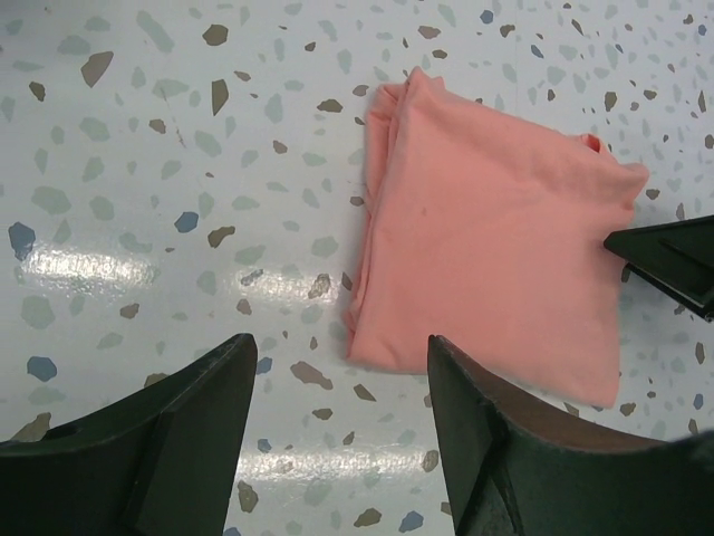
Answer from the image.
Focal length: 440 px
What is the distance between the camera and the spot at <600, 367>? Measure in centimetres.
33.9
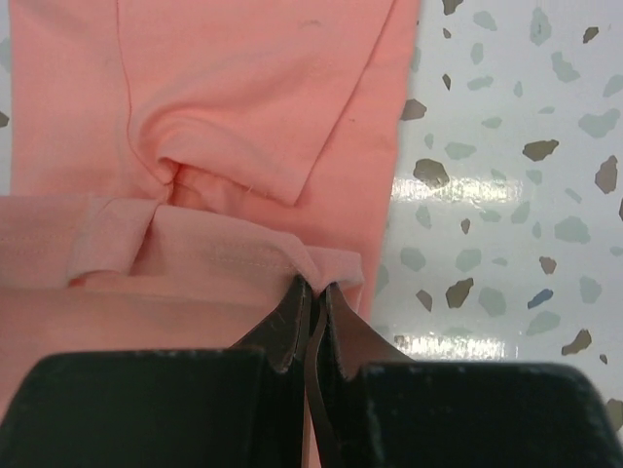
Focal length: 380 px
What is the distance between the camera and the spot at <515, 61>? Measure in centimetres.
21.2
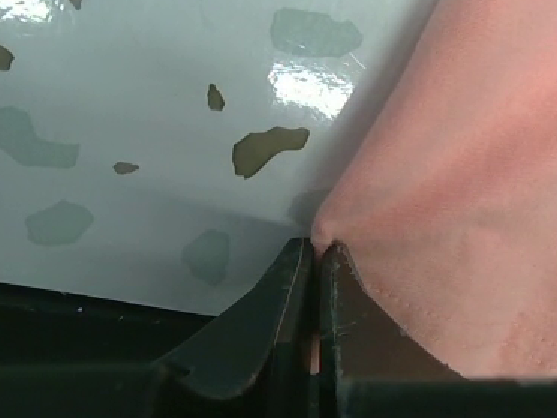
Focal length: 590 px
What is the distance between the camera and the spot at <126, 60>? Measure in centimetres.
12.4
